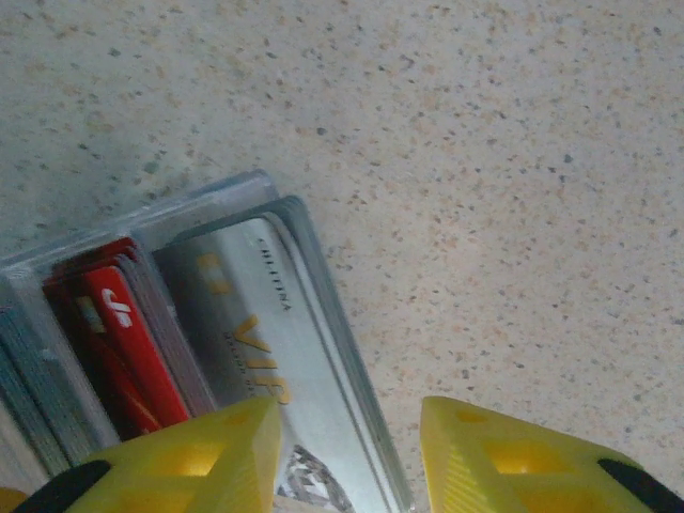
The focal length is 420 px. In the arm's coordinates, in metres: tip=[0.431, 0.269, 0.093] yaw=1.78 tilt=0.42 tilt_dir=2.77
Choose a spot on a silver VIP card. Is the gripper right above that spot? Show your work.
Silver VIP card: at (251, 342)
Spot straight below the gripper: (344, 405)
Error right in the image ≈ -0.020 m
Error up in the image ≈ 0.011 m
Image right, in the arm's axes = (cos(yaw), sin(yaw)) = (cos(1.78), sin(1.78)) = (-0.208, 0.978)
Image up, in the arm's axes = (-sin(yaw), cos(yaw)) = (-0.978, -0.208)
Move = error right × image right + error up × image up = -0.020 × (-0.208, 0.978) + 0.011 × (-0.978, -0.208) = (-0.007, -0.022) m
Target = tip + move = (0.431, 0.269) + (-0.007, -0.022) = (0.424, 0.247) m
Distance to move = √((-0.007)² + (-0.022)²) = 0.023 m
Lined up (within 0.02 m)? 0.023 ≥ 0.02, so no
